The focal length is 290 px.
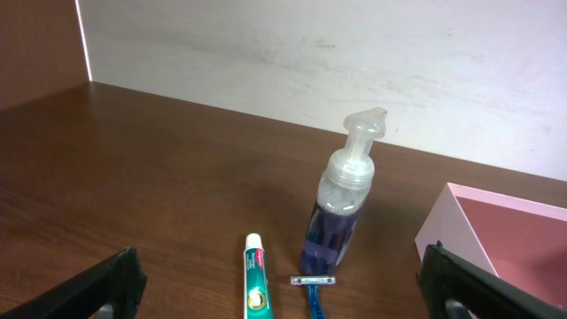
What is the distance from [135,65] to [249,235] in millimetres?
521

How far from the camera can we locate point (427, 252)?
93mm

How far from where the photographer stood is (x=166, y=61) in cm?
61.6

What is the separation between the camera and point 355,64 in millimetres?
557

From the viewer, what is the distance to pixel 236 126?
22.96 inches

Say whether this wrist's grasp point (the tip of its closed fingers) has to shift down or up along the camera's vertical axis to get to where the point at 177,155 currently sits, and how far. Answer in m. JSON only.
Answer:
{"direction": "up", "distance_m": 0.041}

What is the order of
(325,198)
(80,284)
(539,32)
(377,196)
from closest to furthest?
(80,284), (325,198), (377,196), (539,32)

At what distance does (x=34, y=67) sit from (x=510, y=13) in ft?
2.805

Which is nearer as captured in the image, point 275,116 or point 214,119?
point 214,119

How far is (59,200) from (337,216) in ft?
1.069

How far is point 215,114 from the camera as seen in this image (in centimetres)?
61.9

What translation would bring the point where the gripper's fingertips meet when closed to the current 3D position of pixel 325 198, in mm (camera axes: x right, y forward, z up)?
(37, 157, 0)

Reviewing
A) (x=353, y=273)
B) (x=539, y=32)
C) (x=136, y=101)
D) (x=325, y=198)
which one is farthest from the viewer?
(x=136, y=101)

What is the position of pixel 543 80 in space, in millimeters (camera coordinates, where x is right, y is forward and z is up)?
(469, 515, 145)

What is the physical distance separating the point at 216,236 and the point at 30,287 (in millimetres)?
166

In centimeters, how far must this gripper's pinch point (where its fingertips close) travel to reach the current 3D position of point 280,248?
24.2

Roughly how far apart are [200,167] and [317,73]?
0.302m

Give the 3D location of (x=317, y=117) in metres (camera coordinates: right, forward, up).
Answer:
(0.072, 0.623, 0.092)

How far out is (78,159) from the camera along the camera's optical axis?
414 millimetres

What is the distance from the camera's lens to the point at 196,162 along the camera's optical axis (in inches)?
17.80

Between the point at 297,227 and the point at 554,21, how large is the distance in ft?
1.781

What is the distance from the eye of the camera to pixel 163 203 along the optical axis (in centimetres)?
36.3

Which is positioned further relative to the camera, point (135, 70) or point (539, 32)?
point (135, 70)

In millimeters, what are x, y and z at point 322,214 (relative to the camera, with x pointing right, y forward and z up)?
(34, 258, -49)

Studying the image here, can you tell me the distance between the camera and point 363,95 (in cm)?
58.3

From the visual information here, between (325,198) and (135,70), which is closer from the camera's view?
(325,198)

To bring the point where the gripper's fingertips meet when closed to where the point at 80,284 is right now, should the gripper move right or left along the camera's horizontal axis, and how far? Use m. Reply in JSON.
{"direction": "left", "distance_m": 0.048}
